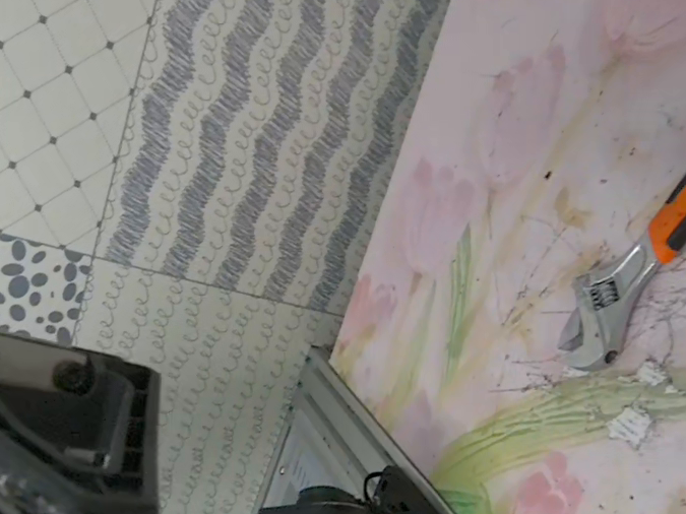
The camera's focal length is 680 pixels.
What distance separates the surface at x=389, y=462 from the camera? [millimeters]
I'd estimate 599 millimeters.
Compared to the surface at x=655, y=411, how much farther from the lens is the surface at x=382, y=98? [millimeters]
Approximately 332 millimeters.
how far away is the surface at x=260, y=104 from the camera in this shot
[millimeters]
669 millimeters, roughly.
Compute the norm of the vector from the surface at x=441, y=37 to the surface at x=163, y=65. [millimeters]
Approximately 261 millimeters.
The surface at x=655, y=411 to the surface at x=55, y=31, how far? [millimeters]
Around 524 millimeters, point to point.
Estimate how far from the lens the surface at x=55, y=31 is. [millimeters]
Estimated at 576 millimeters.
